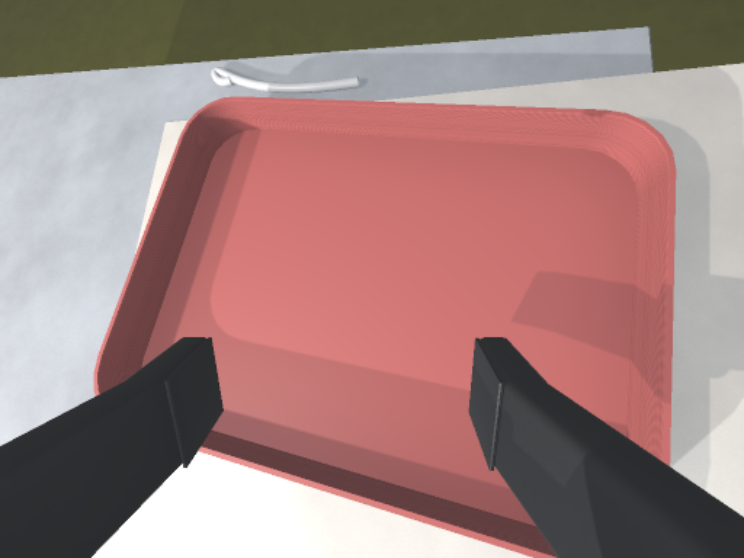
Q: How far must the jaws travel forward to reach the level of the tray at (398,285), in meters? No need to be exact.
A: 0.12
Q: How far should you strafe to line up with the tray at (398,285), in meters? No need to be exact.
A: right: 0.02
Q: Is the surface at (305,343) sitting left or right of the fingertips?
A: left
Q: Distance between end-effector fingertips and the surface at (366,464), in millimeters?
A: 119
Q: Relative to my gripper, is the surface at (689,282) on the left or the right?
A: right
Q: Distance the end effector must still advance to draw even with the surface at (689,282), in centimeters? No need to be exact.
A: 10
